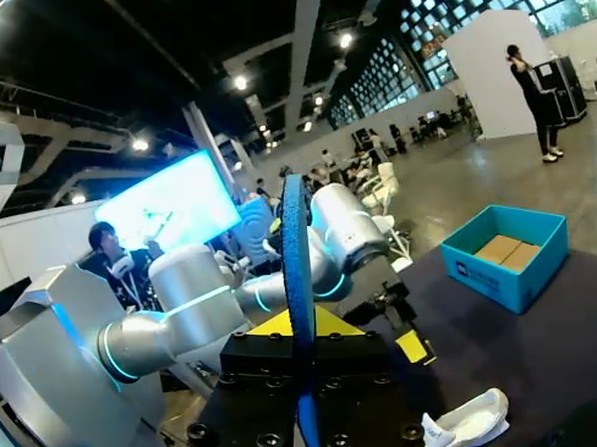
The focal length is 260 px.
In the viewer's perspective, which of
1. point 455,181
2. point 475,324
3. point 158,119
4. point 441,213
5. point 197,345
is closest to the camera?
point 197,345

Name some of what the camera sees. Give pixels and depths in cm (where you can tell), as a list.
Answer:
- insole (297, 268)
- shoebox (504, 249): 71.6 cm
- shoe (463, 420)

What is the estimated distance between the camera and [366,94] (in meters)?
6.834

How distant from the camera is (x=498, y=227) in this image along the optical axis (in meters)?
0.799

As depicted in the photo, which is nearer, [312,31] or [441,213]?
[441,213]

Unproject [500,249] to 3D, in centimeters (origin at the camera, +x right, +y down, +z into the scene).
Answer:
(74.2, 10.6, 73.1)

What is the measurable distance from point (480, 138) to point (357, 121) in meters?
3.499

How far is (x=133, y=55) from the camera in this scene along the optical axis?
3388 millimetres

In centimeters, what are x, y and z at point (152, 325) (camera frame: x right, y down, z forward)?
(-24.4, 17.2, 35.5)

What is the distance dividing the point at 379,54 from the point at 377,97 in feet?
4.508

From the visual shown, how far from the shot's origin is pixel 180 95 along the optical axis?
5.175 metres

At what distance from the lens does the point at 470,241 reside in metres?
0.809

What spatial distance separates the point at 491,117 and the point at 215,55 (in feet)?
21.442

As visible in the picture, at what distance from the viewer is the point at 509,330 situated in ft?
1.481

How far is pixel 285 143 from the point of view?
701.9 centimetres

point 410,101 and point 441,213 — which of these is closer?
point 441,213

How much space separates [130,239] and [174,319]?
1.648m

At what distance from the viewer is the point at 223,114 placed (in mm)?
6473
